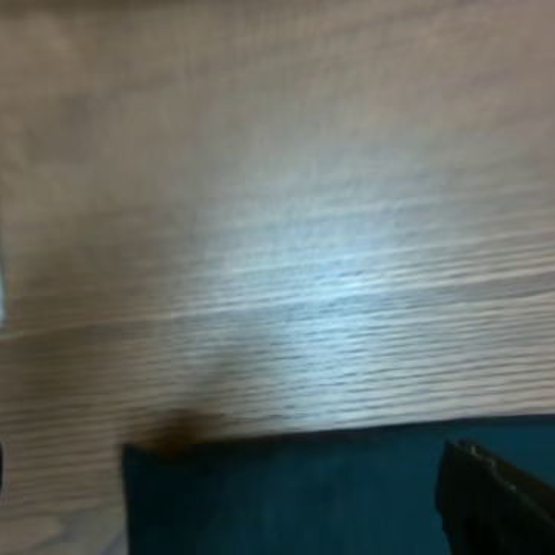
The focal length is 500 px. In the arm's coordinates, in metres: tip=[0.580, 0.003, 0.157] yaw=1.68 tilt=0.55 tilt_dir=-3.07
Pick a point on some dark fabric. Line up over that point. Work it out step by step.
Dark fabric: pixel (318, 492)
Going straight down, the gripper lands at: (211, 376)
Error right in the picture ≈ 0.053 m
Error up in the picture ≈ -0.056 m
Picture right, in the arm's axes = (cos(yaw), sin(yaw)) = (cos(1.68), sin(1.68)) = (-0.109, 0.994)
Picture up, in the arm's axes = (-sin(yaw), cos(yaw)) = (-0.994, -0.109)
Move = error right · picture right + error up · picture up = 0.053 · (-0.109, 0.994) + (-0.056) · (-0.994, -0.109) = (0.050, 0.059) m
New position = tip + move = (0.580, 0.003) + (0.050, 0.059) = (0.630, 0.062) m
Length of the move = √(0.050² + 0.059²) = 0.077 m
Lined up to begin with (within 0.02 m)? 0.077 ≥ 0.02, so no
